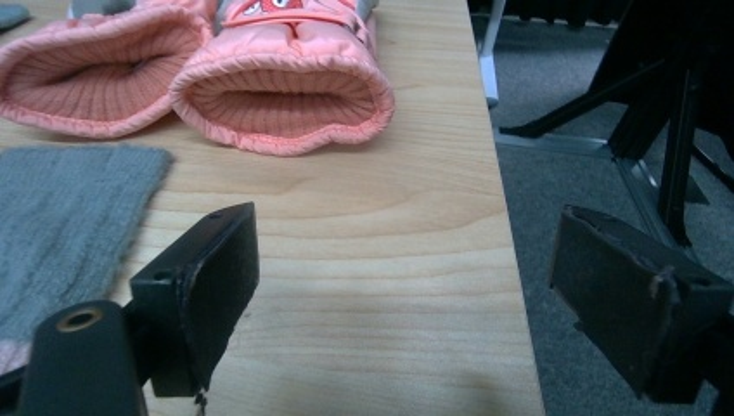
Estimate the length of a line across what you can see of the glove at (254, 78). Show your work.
Real size ≈ 9.0 cm
Edge pixels: (175, 78), (385, 78)
Apparent size = 385 - 175 = 210 px
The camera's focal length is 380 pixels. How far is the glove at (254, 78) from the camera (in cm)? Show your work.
Depth = focal length × real size / apparent size = 380 × 9.0 / 210 = 16.3 cm
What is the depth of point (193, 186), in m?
0.171
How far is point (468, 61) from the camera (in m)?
0.268
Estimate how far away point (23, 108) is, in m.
0.175
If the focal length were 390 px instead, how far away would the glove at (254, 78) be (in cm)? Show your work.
Depth = focal length × real size / apparent size = 390 × 9.0 / 210 = 16.7 cm
